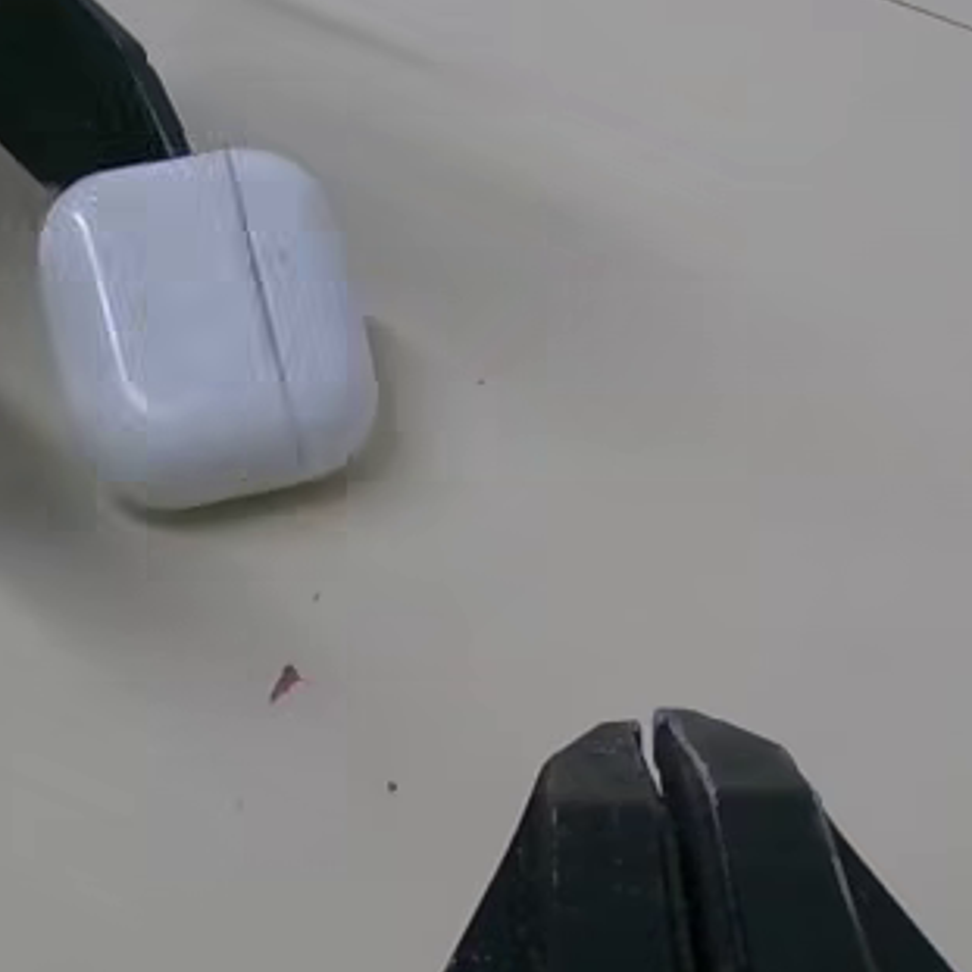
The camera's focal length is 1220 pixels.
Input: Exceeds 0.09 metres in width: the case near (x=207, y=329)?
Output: no
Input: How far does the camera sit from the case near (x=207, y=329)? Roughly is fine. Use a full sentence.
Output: The case near (x=207, y=329) has a depth from the camera of 18 centimetres.
